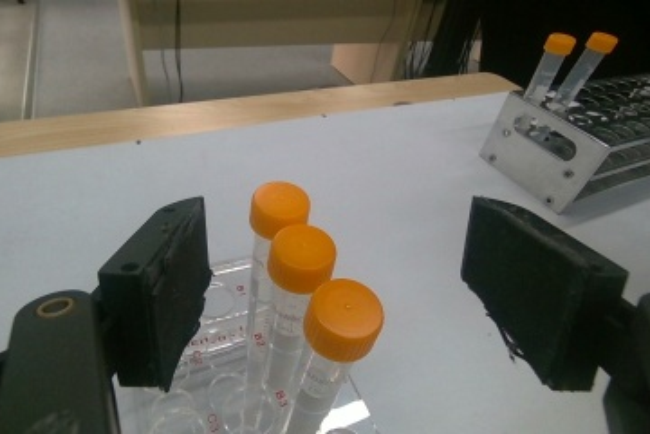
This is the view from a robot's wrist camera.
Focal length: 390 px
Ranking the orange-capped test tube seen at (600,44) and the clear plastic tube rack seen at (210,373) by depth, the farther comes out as the orange-capped test tube.
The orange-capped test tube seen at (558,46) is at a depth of 32.8 cm.
